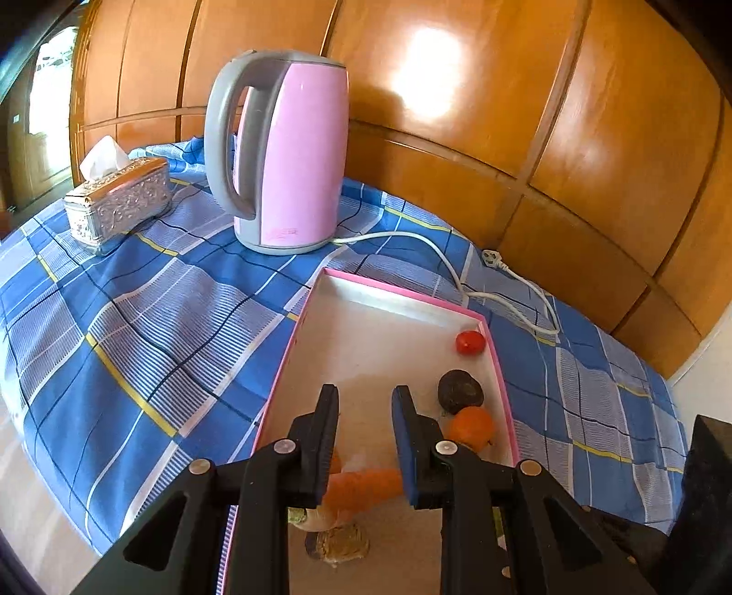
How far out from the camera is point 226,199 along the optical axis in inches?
9.26

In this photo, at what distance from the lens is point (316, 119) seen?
0.761 feet

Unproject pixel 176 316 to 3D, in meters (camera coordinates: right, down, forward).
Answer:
(-0.175, -0.003, 0.222)

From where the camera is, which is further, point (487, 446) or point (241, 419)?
point (487, 446)

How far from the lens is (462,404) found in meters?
0.213

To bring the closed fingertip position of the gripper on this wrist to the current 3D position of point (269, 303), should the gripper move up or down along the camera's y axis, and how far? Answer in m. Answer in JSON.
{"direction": "up", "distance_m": 0.050}

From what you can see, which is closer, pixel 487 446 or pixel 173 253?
pixel 487 446

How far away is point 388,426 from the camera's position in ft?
0.667

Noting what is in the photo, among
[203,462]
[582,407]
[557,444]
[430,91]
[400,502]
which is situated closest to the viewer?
[203,462]

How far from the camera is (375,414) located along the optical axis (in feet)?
0.683

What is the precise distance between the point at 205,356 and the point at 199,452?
0.276 ft

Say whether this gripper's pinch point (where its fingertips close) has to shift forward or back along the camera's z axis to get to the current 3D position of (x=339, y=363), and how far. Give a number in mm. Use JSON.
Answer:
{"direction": "forward", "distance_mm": 103}

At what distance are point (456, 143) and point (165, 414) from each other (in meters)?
0.502

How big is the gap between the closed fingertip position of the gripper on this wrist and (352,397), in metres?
0.087

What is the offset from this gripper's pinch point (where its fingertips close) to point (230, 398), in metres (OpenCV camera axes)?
(-0.099, 0.025, 0.058)

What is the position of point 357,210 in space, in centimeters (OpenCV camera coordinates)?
(-0.9, -18.6, 45.9)

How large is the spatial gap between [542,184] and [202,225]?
537 millimetres

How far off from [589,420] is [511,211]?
0.353m

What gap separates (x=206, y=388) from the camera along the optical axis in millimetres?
187

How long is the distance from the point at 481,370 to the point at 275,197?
28.2 centimetres

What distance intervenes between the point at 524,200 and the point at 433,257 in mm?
200

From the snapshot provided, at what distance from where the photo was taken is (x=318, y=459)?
0.075 metres

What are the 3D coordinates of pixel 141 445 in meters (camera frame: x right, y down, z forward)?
(-0.154, 0.088, 0.135)

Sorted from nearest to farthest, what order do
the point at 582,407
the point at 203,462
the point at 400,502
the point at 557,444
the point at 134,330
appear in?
the point at 203,462, the point at 400,502, the point at 134,330, the point at 557,444, the point at 582,407

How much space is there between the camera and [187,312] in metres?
0.231

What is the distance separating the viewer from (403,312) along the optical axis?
0.962ft

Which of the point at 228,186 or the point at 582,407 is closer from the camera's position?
the point at 228,186
